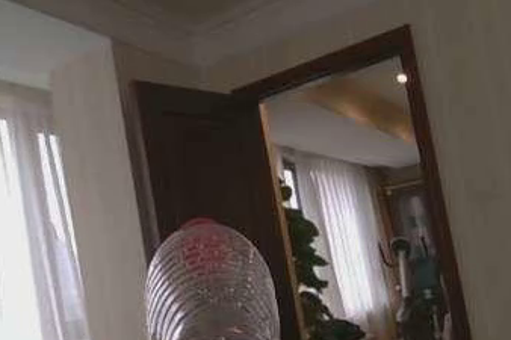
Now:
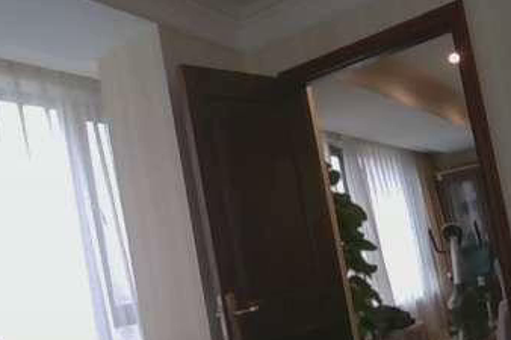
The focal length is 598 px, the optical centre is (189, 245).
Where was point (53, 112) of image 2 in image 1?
[3, 123]
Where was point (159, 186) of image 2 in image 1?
[110, 202]
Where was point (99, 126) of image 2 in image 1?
[50, 138]
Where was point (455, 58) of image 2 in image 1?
[403, 79]
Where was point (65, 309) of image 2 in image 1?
[13, 325]
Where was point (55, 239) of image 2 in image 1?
[3, 254]
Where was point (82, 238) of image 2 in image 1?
[32, 252]
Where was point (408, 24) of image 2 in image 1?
[358, 46]
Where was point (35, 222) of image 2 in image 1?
out of view
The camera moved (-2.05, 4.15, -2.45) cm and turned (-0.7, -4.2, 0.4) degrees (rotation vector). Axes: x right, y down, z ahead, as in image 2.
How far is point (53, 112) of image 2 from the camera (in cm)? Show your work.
Match in image 1: (3, 123)
Lens distortion: small
Without the rotation = (3, 123) rotated by (0.7, 4.2, -0.4) degrees = (49, 119)
Disparity in y = 119 - 112 = 7 px, too small to triangulate
Estimated depth: about 329.0 cm
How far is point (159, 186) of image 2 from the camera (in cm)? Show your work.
Match in image 1: (110, 202)
Lens distortion: small
Without the rotation = (110, 202) rotated by (0.7, 4.2, -0.4) degrees = (154, 195)
Disparity in y = 195 - 186 = 9 px, too small to triangulate
Estimated depth: about 269.1 cm
